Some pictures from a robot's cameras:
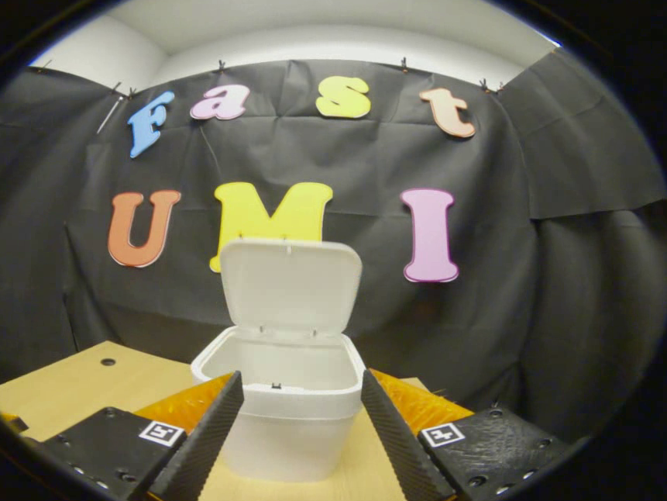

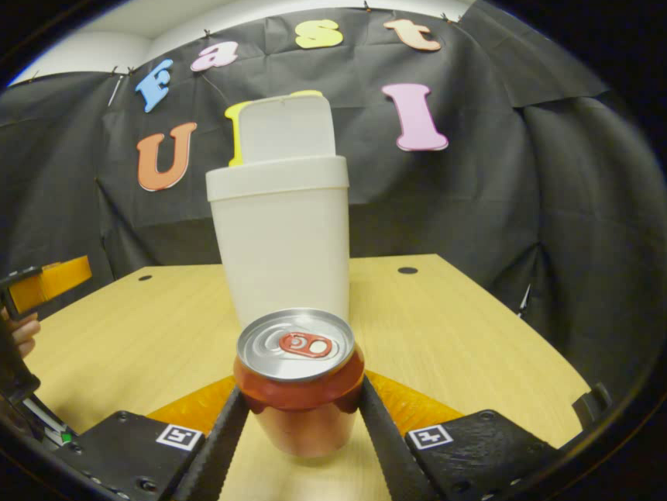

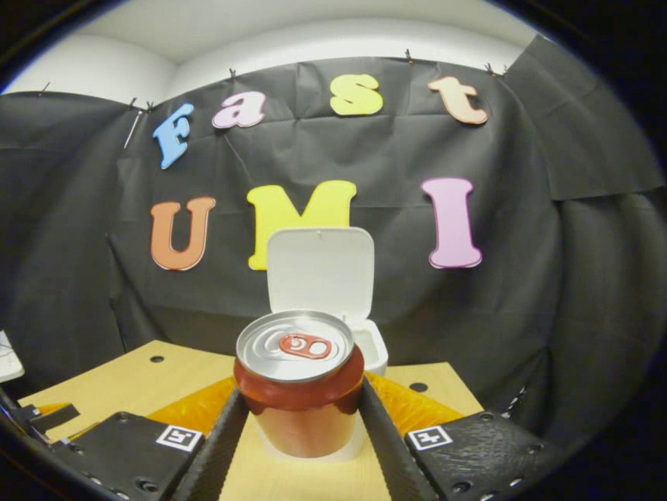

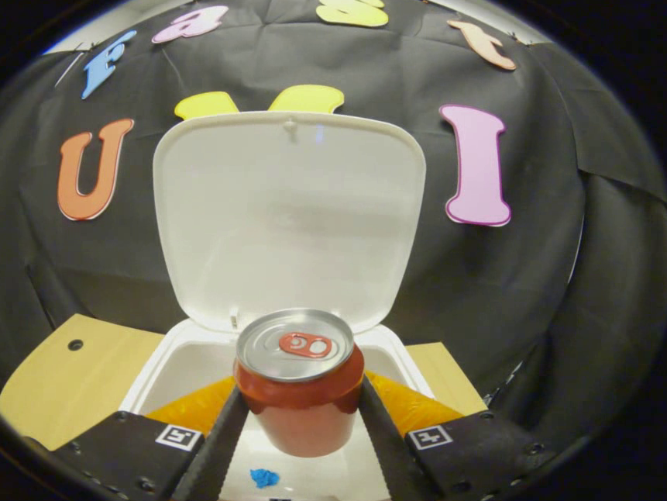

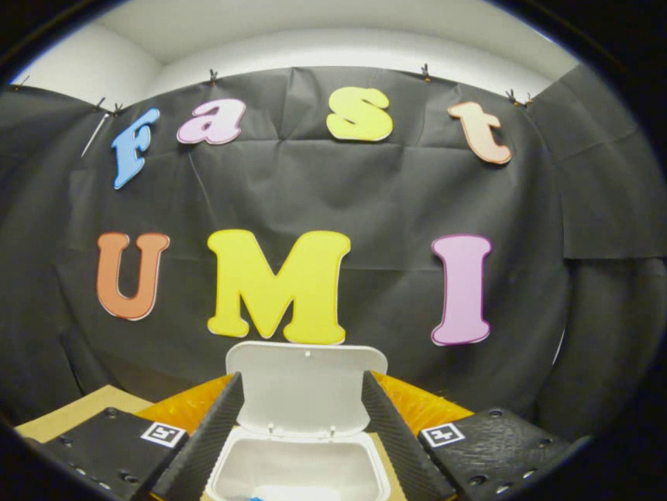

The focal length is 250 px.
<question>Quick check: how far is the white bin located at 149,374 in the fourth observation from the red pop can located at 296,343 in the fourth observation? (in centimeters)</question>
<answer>13.0 cm.</answer>
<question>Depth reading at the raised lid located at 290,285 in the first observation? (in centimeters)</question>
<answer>37.1 cm.</answer>
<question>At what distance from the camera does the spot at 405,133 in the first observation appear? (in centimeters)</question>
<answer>73.1 cm.</answer>
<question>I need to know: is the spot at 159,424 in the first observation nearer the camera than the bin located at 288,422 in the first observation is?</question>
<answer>Yes.</answer>
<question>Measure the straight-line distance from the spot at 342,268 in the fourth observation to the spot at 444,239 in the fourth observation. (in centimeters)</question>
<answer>36.1 cm.</answer>
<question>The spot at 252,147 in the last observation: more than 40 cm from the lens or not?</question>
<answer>Yes.</answer>
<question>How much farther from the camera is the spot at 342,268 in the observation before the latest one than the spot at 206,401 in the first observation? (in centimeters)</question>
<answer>9.5 cm.</answer>
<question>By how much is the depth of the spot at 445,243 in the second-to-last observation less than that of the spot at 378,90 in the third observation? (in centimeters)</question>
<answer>28.1 cm.</answer>
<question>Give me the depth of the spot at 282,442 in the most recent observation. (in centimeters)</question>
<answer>24.3 cm.</answer>
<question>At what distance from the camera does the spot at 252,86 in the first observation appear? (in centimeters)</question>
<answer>74.9 cm.</answer>
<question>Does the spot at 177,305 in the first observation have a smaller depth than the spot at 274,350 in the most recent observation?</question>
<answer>No.</answer>
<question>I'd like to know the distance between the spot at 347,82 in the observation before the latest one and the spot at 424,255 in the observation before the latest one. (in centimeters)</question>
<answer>43.4 cm.</answer>
